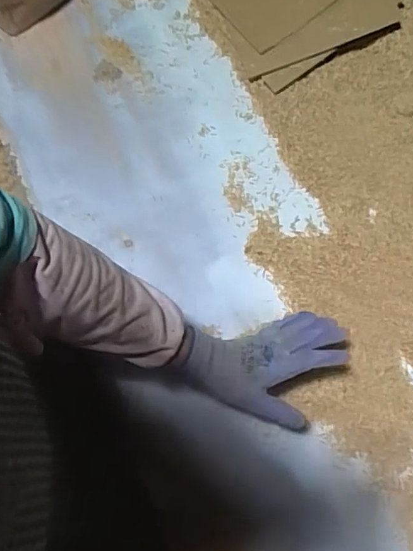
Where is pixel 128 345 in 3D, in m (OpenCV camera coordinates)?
(-0.074, 0.071, 0.503)

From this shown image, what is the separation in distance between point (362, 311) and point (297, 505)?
0.830 ft

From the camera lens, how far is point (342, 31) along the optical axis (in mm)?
729

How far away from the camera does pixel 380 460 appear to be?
0.587 m

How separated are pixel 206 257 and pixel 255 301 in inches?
3.57

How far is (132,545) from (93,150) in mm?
523

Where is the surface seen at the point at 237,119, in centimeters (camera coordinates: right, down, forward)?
(4.9, -22.3, 74.7)

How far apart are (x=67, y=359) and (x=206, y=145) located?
349 millimetres

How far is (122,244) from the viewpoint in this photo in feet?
2.300

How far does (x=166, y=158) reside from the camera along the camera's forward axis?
28.86 inches

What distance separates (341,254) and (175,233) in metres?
0.226

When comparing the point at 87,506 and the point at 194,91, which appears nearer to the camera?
the point at 87,506

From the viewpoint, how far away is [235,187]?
71.7 centimetres

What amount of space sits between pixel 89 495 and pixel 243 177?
465 mm

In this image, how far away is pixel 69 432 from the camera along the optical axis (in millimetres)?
647

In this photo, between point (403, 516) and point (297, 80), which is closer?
point (403, 516)

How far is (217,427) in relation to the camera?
62.3 centimetres

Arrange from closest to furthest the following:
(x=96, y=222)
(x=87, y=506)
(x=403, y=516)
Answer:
1. (x=403, y=516)
2. (x=87, y=506)
3. (x=96, y=222)

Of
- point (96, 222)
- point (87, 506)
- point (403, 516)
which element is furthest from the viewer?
point (96, 222)

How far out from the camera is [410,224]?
67.1 cm

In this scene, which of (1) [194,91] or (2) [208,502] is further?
(1) [194,91]

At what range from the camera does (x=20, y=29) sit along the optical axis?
0.788 m

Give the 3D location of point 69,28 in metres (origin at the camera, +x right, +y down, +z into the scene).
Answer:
(-0.200, -0.367, 0.812)
